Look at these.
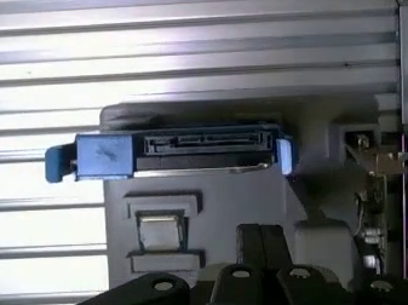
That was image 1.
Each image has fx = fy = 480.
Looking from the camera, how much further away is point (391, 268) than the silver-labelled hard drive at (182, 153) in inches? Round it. 6 inches
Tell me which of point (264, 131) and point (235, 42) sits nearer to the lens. point (264, 131)
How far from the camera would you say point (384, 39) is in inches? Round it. 14 inches
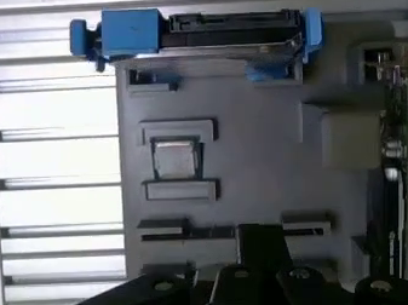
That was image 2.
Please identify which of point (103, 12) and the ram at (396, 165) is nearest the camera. point (103, 12)
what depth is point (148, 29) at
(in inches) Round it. 8 inches
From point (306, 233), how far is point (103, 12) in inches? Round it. 9 inches
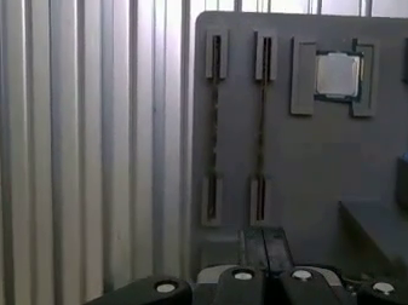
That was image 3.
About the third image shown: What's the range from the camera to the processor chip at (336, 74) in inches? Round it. 14 inches
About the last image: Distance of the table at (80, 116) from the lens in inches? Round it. 15 inches
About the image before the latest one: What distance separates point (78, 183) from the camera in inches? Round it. 15 inches
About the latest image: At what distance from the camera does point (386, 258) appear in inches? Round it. 11 inches
